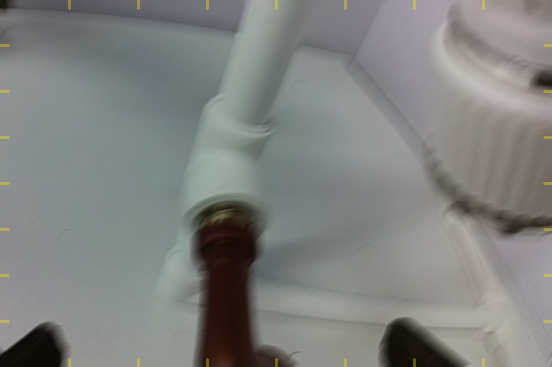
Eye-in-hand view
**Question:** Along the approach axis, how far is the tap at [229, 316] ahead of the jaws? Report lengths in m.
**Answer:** 0.025 meters.

